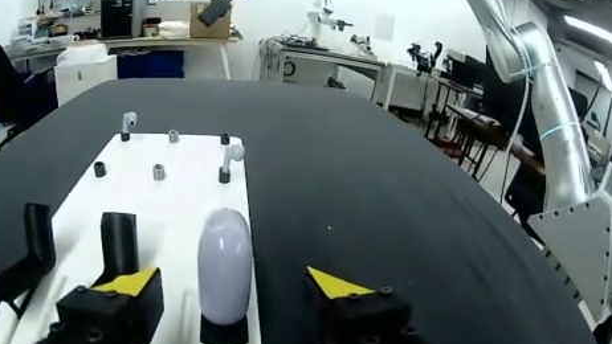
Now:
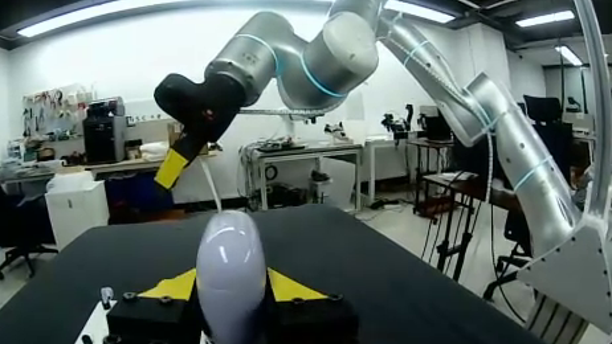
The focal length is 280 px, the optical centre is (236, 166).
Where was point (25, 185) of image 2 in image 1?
[34, 63]
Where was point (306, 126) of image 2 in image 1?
[333, 32]
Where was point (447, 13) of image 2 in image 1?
out of view
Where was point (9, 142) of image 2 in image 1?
[21, 20]
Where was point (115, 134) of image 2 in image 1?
[134, 10]
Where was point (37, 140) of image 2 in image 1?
[51, 17]
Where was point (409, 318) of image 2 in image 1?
[450, 204]
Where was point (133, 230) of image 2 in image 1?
[154, 83]
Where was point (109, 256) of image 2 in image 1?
[128, 100]
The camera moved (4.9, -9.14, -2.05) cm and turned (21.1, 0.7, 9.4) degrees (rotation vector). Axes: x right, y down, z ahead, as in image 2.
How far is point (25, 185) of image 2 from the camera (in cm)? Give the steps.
Same point in image 1: (34, 63)
Lens distortion: too large to triangulate
Depth by eye ≈ 288.5 cm
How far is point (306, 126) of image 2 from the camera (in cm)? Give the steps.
Same point in image 1: (333, 32)
Lens distortion: too large to triangulate
Depth by eye ≈ 276.9 cm
